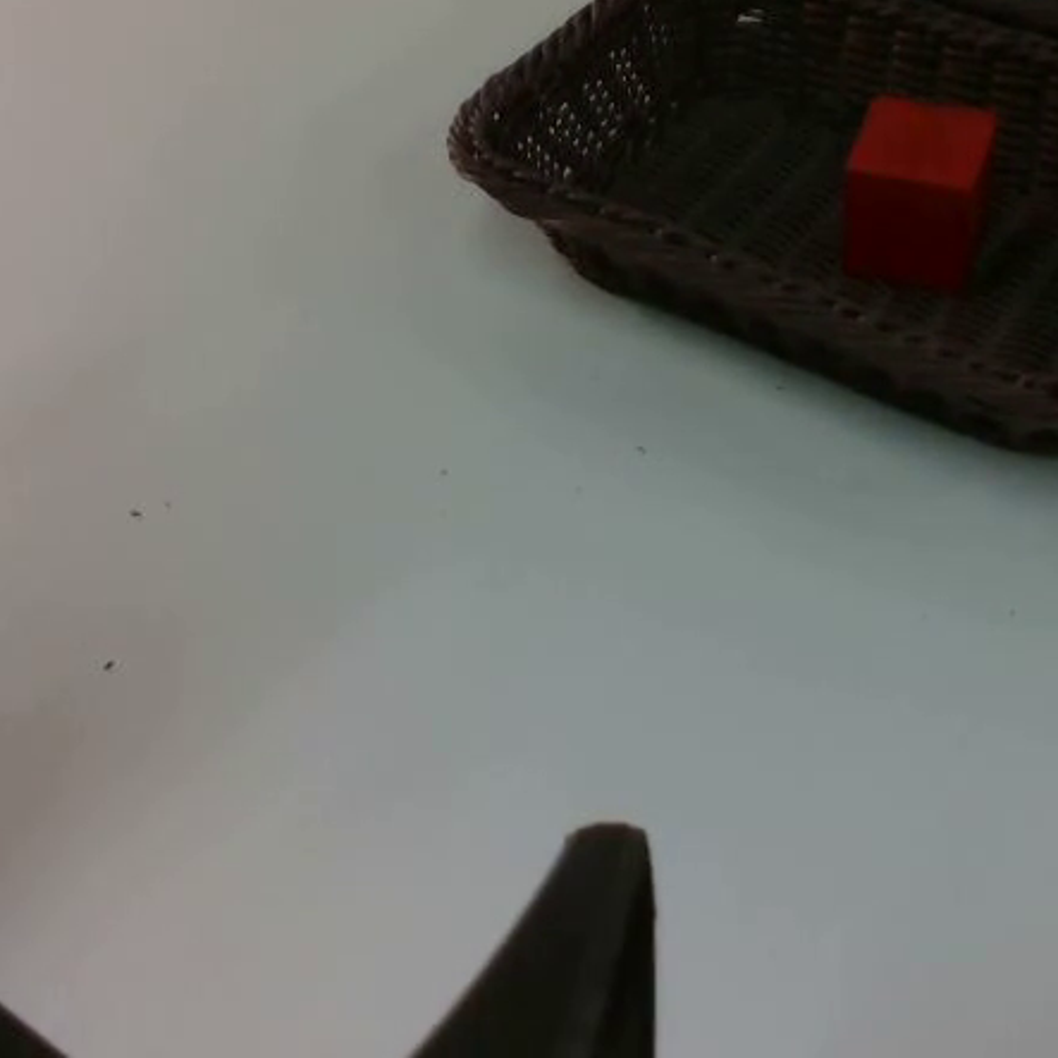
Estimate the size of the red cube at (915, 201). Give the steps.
Physical size ~ 6.7 cm
Edges: (904, 282), (929, 105)
Apparent size = sqrt((929 - 904)**2 + (282 - 105)**2) = 179 px
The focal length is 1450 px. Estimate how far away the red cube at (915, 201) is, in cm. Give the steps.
Distance from the camera = focal length * physical size / apparent size = 1450 * 6.7 / 179 = 54.3 cm
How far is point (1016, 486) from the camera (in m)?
0.516
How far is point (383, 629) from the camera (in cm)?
48.4
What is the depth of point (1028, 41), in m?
0.587
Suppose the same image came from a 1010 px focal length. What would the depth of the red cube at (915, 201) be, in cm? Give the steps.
Distance from the camera = focal length * physical size / apparent size = 1010 * 6.7 / 179 = 37.8 cm
